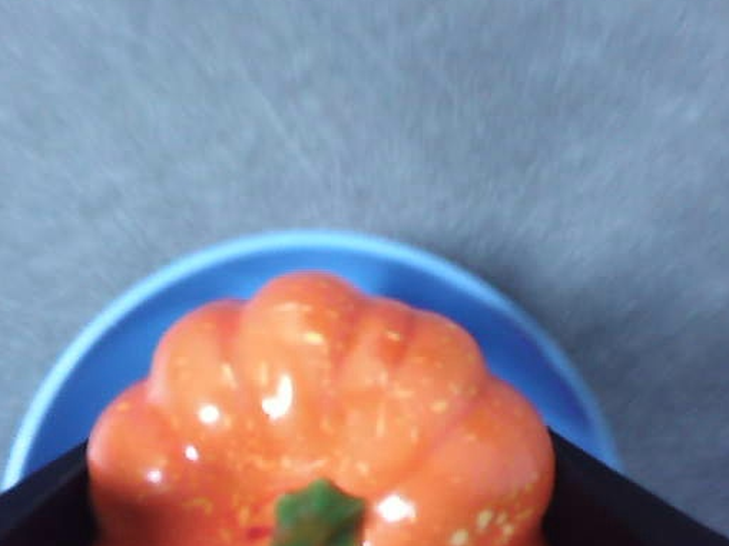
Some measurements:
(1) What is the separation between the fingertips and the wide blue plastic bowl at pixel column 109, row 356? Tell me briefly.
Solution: 6.1 cm in a straight line.
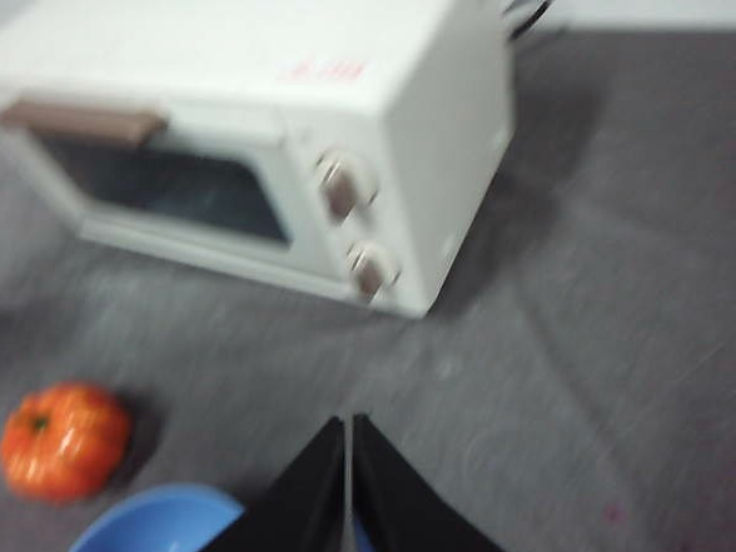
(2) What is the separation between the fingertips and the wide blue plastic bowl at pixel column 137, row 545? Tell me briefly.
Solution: 28.6 cm in a straight line.
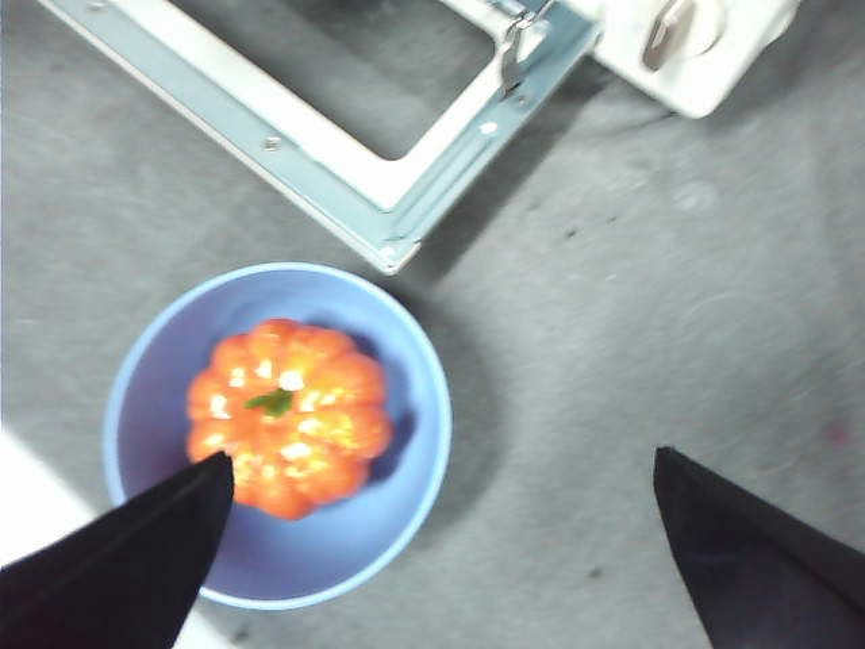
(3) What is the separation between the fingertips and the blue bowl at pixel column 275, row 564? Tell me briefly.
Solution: 16.4 cm in a straight line.
